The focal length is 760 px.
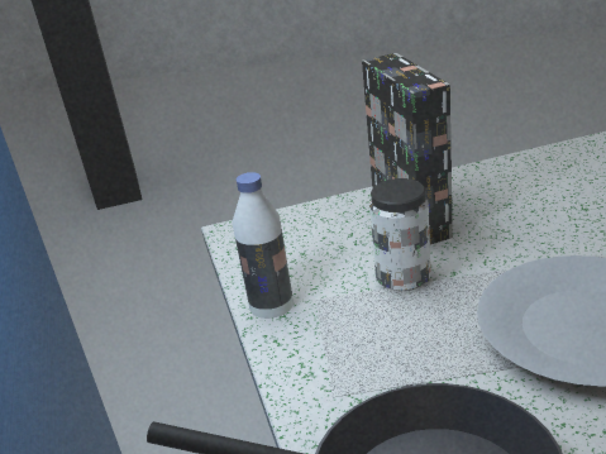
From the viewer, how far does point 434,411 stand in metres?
0.79

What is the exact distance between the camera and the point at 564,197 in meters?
1.19

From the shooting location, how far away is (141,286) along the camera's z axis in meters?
2.57

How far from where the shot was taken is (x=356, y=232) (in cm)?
117.9

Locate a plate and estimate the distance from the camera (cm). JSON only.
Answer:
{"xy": [591, 320], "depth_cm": 91.1}

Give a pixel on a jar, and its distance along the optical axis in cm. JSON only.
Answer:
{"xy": [400, 234], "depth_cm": 97.3}

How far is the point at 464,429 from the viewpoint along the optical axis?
78.0 cm

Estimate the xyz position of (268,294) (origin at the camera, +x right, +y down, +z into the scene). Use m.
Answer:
(-0.044, 0.088, 0.990)

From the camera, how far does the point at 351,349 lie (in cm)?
92.9

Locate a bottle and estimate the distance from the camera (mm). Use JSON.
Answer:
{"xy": [261, 251], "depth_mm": 958}

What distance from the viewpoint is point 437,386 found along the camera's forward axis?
78.9cm

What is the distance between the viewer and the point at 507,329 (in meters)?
0.91
